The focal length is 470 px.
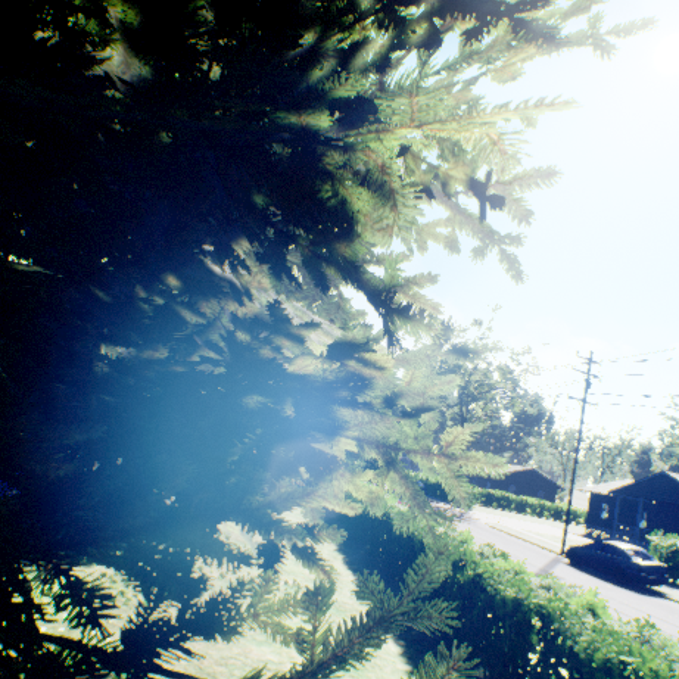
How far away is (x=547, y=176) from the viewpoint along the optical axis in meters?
5.46

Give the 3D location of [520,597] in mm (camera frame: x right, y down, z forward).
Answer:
(2664, 3795, 6366)

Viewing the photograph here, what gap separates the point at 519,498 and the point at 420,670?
65935 mm

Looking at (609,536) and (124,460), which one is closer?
(124,460)

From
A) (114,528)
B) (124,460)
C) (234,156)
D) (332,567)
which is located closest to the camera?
(114,528)

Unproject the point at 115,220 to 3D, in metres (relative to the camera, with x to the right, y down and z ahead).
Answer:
(-1.73, -0.91, 4.01)

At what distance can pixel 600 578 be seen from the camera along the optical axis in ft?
63.1

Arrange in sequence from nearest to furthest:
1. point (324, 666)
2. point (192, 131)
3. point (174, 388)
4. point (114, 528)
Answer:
point (324, 666)
point (114, 528)
point (192, 131)
point (174, 388)

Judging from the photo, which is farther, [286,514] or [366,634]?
[286,514]

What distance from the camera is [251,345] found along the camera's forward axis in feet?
13.7

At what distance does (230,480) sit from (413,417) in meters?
1.83

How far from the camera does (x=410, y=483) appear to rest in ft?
14.6

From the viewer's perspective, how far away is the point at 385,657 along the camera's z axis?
23.8ft

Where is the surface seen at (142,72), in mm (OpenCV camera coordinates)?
(-1411, -1915, 3818)

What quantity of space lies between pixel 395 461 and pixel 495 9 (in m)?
3.51

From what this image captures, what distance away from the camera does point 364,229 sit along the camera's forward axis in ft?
8.44

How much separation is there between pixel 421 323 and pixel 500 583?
254 inches

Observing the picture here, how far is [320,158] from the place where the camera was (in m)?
2.52

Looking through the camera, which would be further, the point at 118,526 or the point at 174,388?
the point at 174,388

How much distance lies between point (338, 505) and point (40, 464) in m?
2.81

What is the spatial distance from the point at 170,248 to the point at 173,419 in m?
1.67

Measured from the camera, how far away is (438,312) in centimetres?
512

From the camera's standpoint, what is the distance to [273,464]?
431 cm
